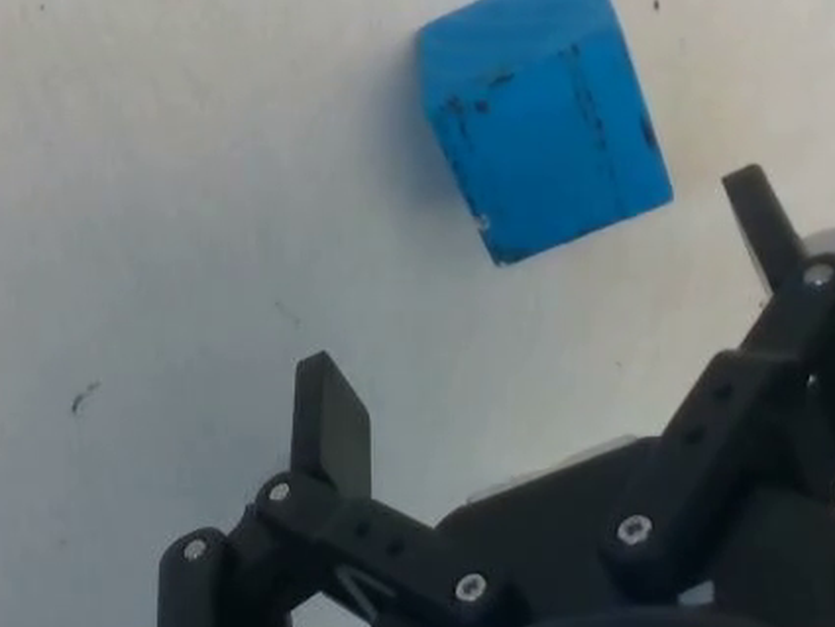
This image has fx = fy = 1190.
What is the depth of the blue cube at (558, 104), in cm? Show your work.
Physical span ≈ 4.9 cm
Edges: (440, 149), (635, 75)
Span in the image = √((635 - 440)² + (149 - 75)²) = 209 px
Depth = focal length × physical span / span in the image = 1190 × 4.9 / 209 = 27.9 cm
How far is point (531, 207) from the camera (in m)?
0.30
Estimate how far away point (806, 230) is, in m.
0.37
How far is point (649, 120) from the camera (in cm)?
29.0
